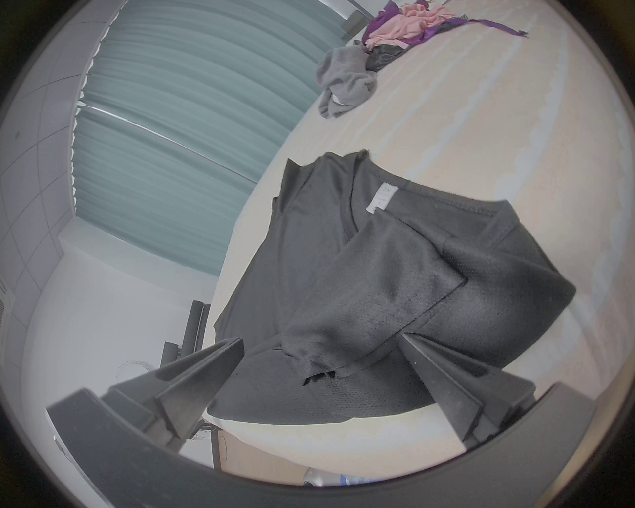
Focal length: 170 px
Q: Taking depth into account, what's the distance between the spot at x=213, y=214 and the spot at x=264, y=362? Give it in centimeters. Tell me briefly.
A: They're about 201 centimeters apart.
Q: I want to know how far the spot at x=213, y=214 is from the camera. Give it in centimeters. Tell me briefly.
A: Around 175 centimeters.
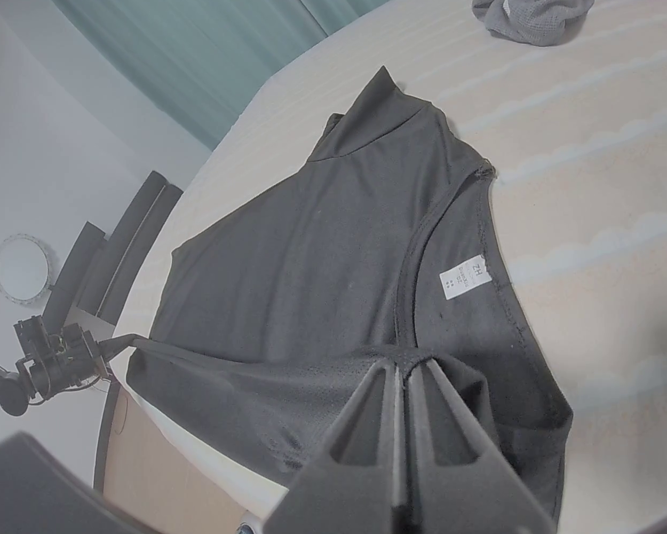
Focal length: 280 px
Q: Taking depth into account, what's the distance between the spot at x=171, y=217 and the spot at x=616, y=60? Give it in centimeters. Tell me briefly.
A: They're about 116 centimeters apart.
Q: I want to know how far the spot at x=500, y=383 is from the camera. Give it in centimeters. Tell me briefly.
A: Around 13 centimeters.
